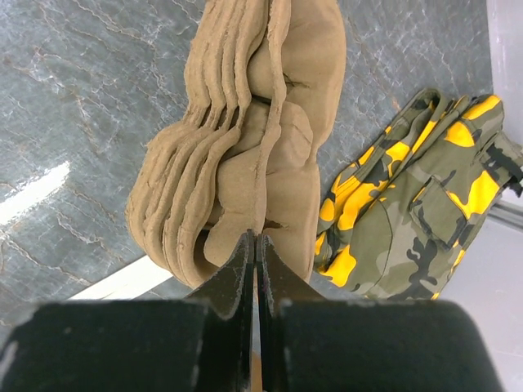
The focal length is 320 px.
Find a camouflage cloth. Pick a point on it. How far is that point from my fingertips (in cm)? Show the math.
Where the fingertips would meet: pixel (255, 241), depth ≈ 14.9 cm
Camouflage cloth: pixel (404, 212), depth ≈ 39.7 cm
Forward = object depth - fingertip depth = 39.7 - 14.9 = 24.8 cm
Right of the fingertips ≈ 18.1 cm
Down from the fingertips ≈ -0.1 cm
Straight-line distance = √(forward² + right² + down²) = √(24.8² + 18.1² + (-0.1)²) = 30.7 cm
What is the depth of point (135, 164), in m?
0.284
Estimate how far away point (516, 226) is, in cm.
54.1
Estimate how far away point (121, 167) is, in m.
0.280
